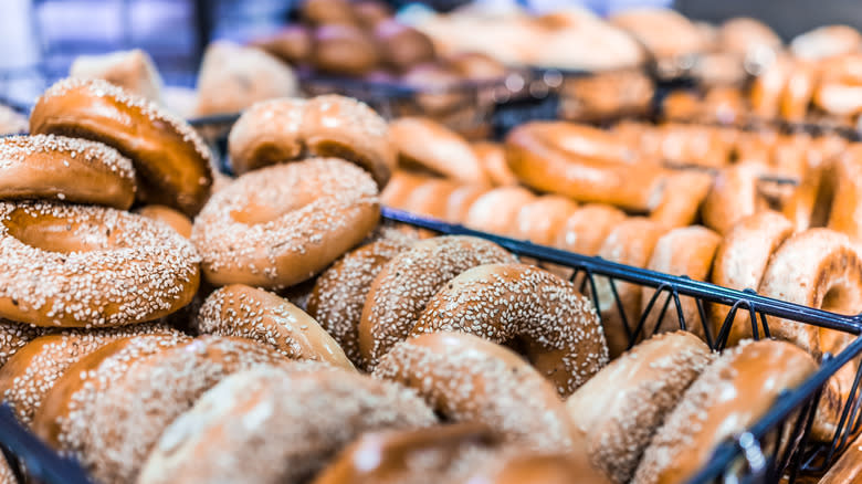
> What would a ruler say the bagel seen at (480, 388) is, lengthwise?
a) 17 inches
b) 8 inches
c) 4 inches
c) 4 inches
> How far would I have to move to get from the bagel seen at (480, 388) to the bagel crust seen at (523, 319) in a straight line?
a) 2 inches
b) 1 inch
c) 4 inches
c) 4 inches
